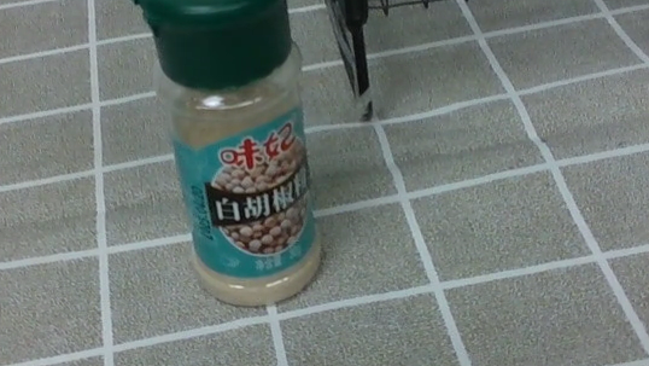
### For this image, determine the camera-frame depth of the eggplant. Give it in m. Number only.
Not in frame

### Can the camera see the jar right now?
Yes

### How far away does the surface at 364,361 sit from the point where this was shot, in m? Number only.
0.296

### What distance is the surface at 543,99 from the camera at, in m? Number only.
0.374

